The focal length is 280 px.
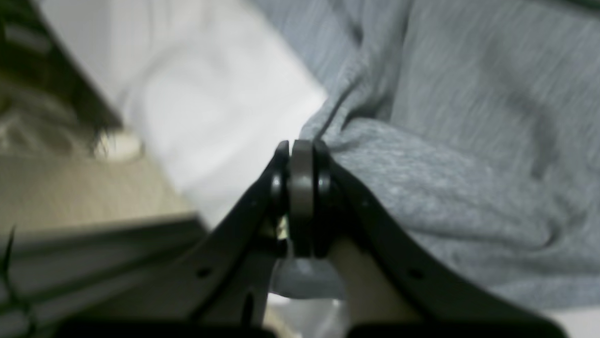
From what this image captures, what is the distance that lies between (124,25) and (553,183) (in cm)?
40.0

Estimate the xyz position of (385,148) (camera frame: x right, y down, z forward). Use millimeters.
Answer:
(66, -15, 214)

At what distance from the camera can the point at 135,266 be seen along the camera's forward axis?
0.824ft

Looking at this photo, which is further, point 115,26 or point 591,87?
point 115,26

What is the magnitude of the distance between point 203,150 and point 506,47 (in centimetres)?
26.1

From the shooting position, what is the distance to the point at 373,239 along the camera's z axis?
0.222 feet

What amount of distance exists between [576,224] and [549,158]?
5.0 cm

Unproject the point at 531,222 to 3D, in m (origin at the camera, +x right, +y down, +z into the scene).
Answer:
(0.166, 0.039, 0.195)

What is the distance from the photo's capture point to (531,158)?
20.1 centimetres

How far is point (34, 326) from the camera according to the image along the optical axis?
0.17 m

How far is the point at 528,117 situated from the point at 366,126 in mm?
119

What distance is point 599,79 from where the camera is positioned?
19.6 cm

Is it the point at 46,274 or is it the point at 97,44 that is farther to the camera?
the point at 97,44

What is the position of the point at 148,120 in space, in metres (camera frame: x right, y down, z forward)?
(-0.144, -0.046, 0.269)

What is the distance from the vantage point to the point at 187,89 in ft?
0.86

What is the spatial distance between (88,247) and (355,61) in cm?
26.4

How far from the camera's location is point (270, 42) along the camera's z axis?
25.1 cm

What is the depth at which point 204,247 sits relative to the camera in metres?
0.07

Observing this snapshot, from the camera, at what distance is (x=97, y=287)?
0.21m

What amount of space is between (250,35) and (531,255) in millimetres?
285

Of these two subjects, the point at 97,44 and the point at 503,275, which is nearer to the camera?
the point at 503,275
